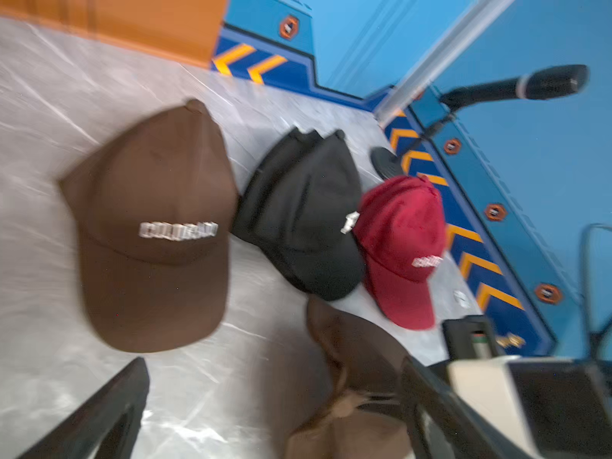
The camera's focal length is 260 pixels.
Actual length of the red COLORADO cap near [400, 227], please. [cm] Around 23.5 centimeters
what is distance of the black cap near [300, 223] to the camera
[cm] Around 34.9 centimeters
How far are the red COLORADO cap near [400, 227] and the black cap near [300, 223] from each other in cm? Around 18.3 centimeters
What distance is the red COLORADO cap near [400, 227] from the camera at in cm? Around 41.9 centimeters
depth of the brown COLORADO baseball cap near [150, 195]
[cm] Around 24.0 centimeters
